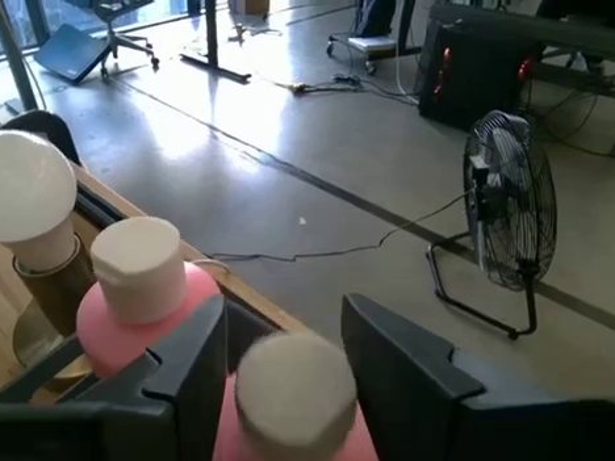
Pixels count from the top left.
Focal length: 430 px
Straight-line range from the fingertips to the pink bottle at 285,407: 1.3 inches.
